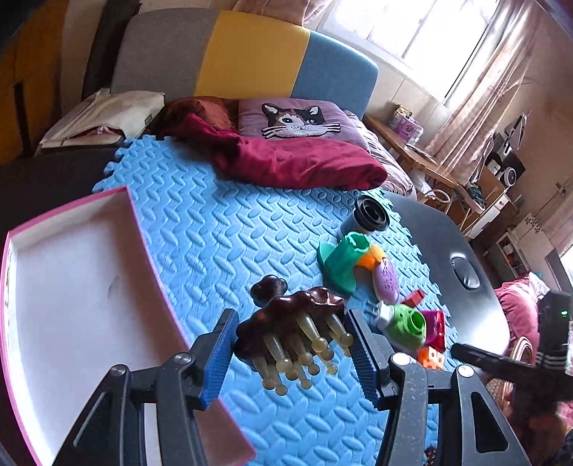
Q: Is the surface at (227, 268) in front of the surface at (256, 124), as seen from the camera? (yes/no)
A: yes
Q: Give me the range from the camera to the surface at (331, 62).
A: The camera is 77.5 centimeters from the surface at (331, 62).
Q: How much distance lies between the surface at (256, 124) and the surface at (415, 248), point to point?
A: About 59.3 centimeters apart.
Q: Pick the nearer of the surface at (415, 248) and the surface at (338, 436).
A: Closer: the surface at (338, 436)
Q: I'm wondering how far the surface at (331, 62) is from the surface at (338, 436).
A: Best guess: 111.9 centimeters.
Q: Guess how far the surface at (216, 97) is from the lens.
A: 76.6 centimeters from the camera.
